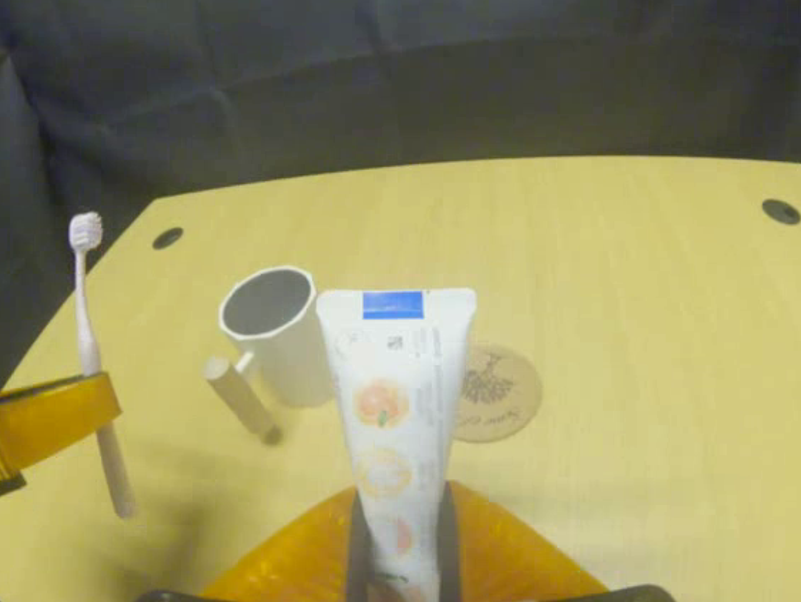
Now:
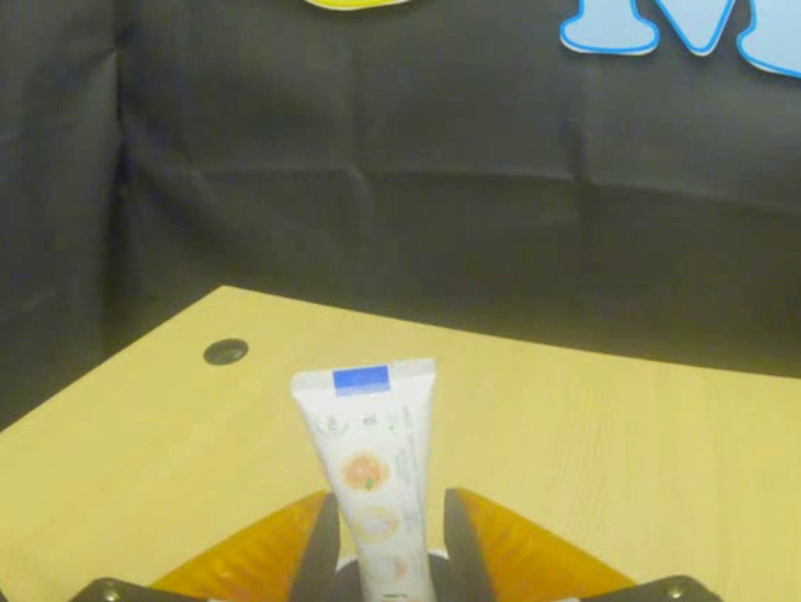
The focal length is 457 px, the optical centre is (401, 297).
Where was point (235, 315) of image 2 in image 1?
[168, 214]
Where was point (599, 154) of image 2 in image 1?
[392, 29]
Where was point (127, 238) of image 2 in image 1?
[65, 196]
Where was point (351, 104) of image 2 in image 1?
[203, 42]
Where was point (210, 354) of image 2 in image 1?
[157, 243]
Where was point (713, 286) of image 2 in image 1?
[515, 105]
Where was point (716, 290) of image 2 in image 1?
[519, 108]
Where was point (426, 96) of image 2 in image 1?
[255, 21]
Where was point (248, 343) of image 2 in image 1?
[182, 227]
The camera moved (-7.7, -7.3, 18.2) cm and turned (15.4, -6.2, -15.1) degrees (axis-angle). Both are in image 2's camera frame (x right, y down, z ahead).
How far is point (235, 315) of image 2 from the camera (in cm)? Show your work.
In image 1: (168, 214)
Lens distortion: too large to triangulate
Estimated depth ≈ 57.8 cm
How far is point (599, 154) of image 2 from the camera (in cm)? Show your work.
In image 1: (392, 29)
Lens distortion: too large to triangulate
Estimated depth ≈ 45.6 cm
